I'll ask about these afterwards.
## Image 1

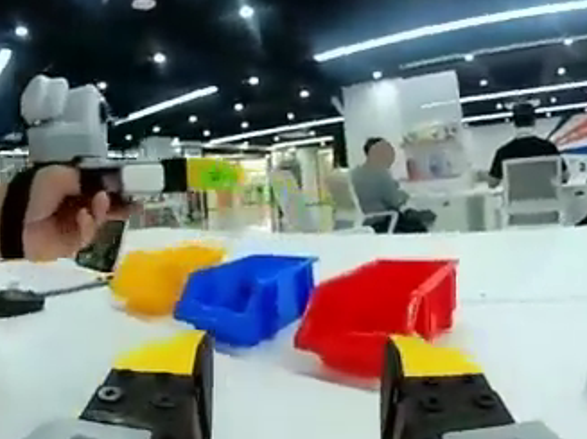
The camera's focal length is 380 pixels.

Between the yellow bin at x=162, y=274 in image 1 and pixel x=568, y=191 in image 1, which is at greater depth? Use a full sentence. Between the yellow bin at x=162, y=274 in image 1 and pixel x=568, y=191 in image 1, the object deeper in the scene is pixel x=568, y=191 in image 1.
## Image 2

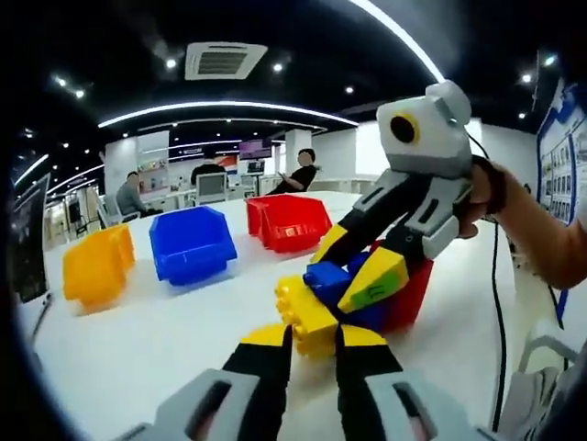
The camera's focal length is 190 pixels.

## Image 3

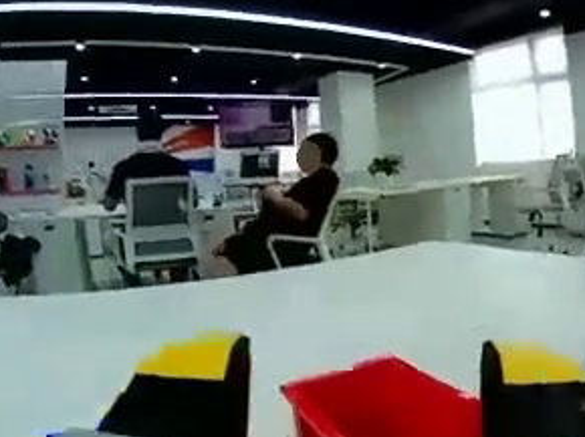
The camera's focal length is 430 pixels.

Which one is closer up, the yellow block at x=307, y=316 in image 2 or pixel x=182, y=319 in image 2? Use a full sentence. In the depth comparison of the yellow block at x=307, y=316 in image 2 and pixel x=182, y=319 in image 2, the closer one is the yellow block at x=307, y=316 in image 2.
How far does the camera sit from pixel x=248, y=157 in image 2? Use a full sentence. In camera coordinates, pixel x=248, y=157 in image 2 has a depth of 3.04 metres.
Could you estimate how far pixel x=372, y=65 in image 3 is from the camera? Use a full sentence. Pixel x=372, y=65 in image 3 appears at a camera distance of 5.54 metres.
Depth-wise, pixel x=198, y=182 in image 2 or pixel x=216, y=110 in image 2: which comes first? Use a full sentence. Checking pixel x=198, y=182 in image 2 against pixel x=216, y=110 in image 2, the one with less depth is pixel x=198, y=182 in image 2.
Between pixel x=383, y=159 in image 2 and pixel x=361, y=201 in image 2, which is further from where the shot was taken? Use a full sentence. Between pixel x=361, y=201 in image 2 and pixel x=383, y=159 in image 2, the more distant from the lens is pixel x=383, y=159 in image 2.
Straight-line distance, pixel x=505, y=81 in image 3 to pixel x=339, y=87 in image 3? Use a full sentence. The distance separating pixel x=505, y=81 in image 3 and pixel x=339, y=87 in image 3 is roughly 2.20 metres.
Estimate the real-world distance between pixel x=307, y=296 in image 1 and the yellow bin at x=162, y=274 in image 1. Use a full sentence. Going straight from pixel x=307, y=296 in image 1 to the yellow bin at x=162, y=274 in image 1 covers 0.21 metres.
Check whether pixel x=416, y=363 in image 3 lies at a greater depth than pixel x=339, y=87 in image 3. no
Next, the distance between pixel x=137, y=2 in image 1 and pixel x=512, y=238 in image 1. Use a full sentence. The real-world distance between pixel x=137, y=2 in image 1 and pixel x=512, y=238 in image 1 is approximately 3.37 metres.
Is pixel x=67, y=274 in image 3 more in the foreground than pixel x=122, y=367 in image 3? no
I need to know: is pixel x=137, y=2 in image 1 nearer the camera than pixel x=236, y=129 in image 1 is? yes
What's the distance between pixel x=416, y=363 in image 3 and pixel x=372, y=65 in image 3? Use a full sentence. The real-world distance between pixel x=416, y=363 in image 3 and pixel x=372, y=65 in image 3 is approximately 5.61 metres.
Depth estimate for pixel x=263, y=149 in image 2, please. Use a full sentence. Looking through the camera, pixel x=263, y=149 in image 2 is about 3.00 metres away.
